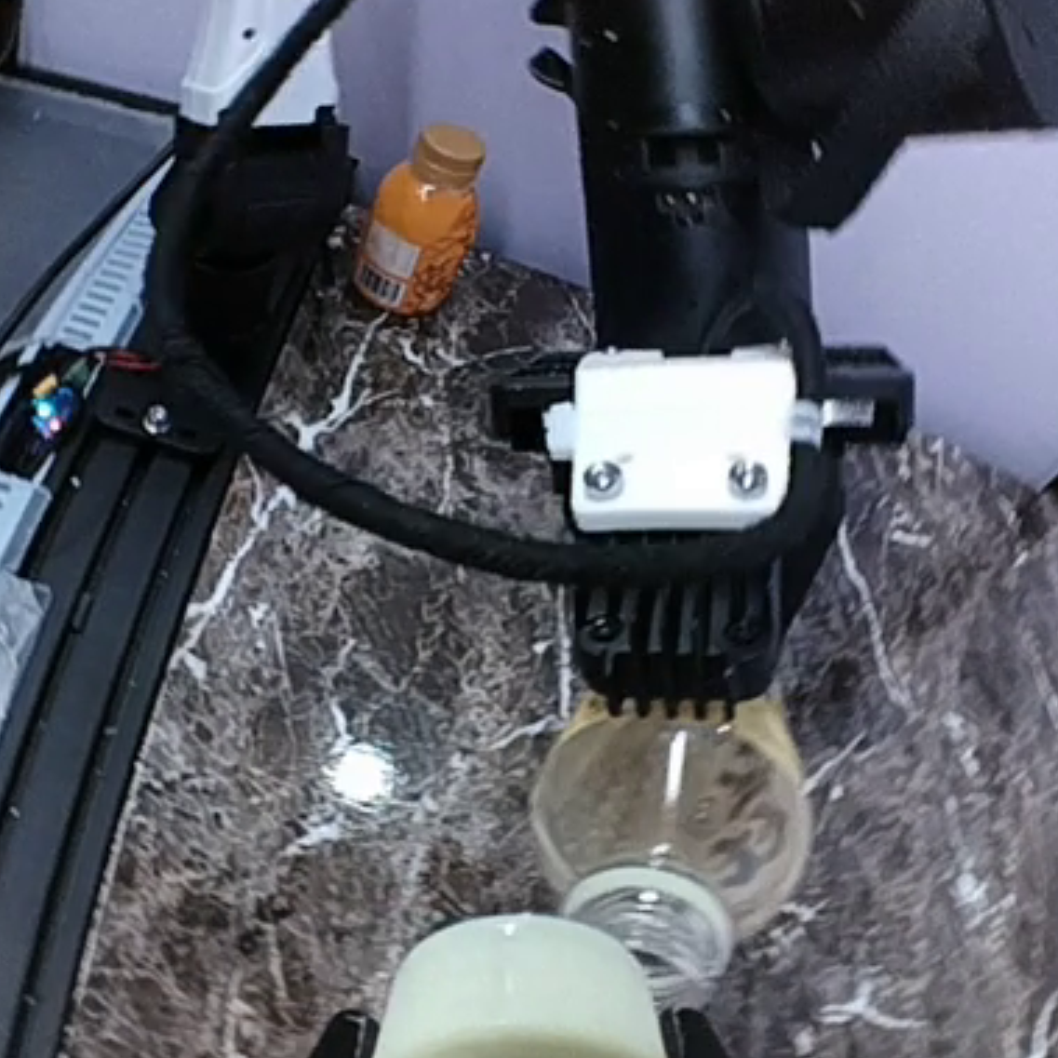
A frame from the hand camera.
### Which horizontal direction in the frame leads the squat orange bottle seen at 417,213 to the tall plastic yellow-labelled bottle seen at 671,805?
Right

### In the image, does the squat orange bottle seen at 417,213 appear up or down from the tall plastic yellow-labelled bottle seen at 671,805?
Up

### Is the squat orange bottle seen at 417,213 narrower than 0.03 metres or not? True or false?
False

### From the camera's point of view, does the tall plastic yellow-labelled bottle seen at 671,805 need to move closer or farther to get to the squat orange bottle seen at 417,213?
Farther

